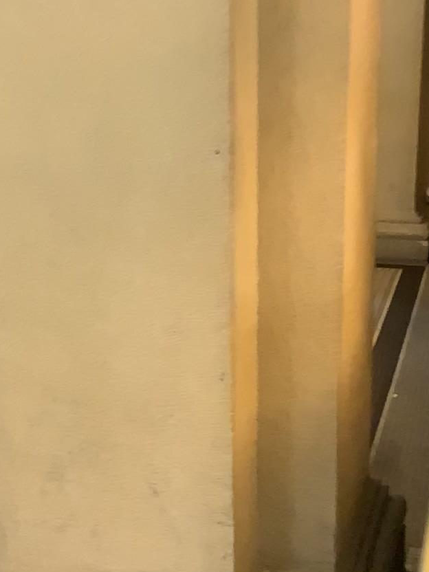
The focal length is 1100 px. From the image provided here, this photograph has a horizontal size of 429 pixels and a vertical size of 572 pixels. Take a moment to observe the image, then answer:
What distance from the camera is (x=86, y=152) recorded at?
199cm

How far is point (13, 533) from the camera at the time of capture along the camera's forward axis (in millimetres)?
2257

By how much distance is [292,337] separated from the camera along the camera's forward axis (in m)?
2.17

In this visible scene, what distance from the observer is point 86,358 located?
210cm

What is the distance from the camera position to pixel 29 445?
7.16 ft

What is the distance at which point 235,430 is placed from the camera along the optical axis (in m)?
2.12

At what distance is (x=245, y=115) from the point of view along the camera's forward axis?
2.03 metres

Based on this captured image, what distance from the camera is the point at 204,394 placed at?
80.8 inches

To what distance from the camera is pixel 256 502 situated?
2.25 meters

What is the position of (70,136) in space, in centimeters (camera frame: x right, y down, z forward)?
(-26, -27, 199)
